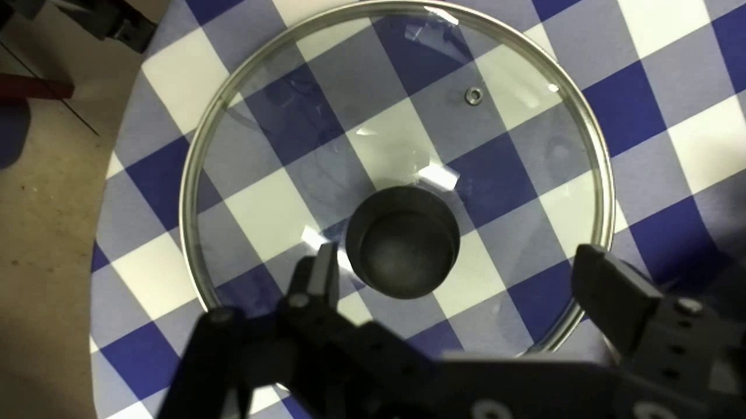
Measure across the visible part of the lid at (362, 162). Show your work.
Actual size ≈ 23.5 cm
Endpoints: (197, 128), (612, 215)
Apparent size = √((612 - 197)² + (215 - 128)²) = 424 px
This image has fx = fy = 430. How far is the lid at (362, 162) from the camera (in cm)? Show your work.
Depth = focal length × actual size / apparent size = 430 × 23.5 / 424 = 23.8 cm
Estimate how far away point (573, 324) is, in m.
0.256
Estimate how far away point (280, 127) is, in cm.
23.6
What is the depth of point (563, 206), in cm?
24.6
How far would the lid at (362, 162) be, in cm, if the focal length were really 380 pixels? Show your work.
Depth = focal length × actual size / apparent size = 380 × 23.5 / 424 = 21.1 cm
